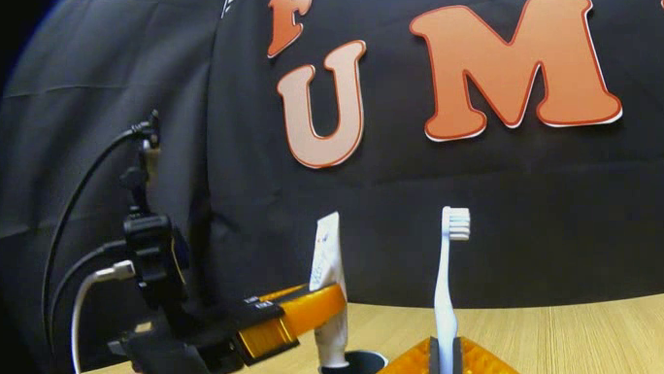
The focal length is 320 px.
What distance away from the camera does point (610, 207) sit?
0.335 m

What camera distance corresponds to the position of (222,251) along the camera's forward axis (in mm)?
828

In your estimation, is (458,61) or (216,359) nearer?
(216,359)

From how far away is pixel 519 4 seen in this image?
0.379 meters

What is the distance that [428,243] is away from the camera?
1.846 feet

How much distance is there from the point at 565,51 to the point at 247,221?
82.5 centimetres

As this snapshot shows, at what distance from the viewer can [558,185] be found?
0.390 metres

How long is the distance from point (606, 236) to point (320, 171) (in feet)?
1.960

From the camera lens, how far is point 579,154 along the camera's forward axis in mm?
360

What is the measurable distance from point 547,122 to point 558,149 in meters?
0.051

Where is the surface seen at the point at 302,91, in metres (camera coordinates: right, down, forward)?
(-0.086, -0.259, 0.734)

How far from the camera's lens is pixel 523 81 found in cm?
39.7

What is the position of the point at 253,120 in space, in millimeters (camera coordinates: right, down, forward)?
(-225, -201, 826)

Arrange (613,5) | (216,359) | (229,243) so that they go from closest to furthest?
(216,359) < (613,5) < (229,243)

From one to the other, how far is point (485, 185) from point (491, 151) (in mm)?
67

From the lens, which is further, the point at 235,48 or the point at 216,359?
the point at 235,48

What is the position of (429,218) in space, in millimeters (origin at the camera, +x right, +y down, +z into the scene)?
(180, 66, 553)

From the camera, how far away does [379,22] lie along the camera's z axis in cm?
57.4

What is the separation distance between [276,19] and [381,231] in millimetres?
749

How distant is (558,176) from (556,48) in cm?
24.4

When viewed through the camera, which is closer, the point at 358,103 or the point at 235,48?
the point at 358,103

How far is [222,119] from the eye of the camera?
34.52 inches

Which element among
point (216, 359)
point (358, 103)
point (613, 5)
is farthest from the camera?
point (358, 103)
